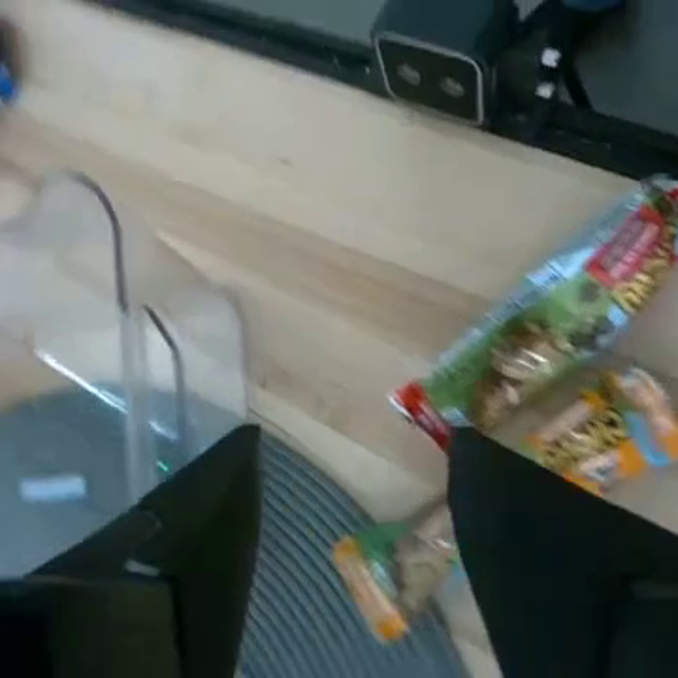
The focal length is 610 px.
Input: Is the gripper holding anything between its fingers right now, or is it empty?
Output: It looks empty
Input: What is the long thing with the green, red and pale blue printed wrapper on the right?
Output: A wrapped snack bar
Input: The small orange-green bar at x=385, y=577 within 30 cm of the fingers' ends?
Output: Yes.
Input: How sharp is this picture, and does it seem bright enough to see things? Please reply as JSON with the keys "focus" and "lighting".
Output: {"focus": "blurry", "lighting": "bright enough to see things"}
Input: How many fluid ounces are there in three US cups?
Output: Three US cups equal 24 US fluid ounces.
